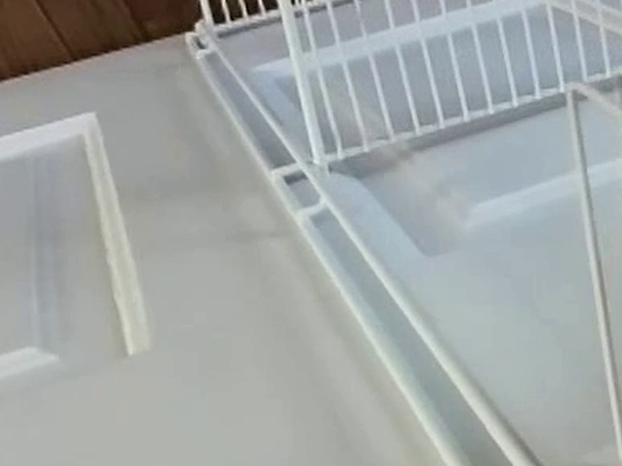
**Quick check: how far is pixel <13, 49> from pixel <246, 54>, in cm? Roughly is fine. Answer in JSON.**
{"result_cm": 20}

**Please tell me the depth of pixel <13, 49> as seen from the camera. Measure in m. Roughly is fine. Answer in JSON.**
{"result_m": 0.98}

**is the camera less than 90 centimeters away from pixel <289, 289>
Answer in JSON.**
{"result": true}

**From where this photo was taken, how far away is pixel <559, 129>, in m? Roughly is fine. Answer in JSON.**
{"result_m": 0.59}

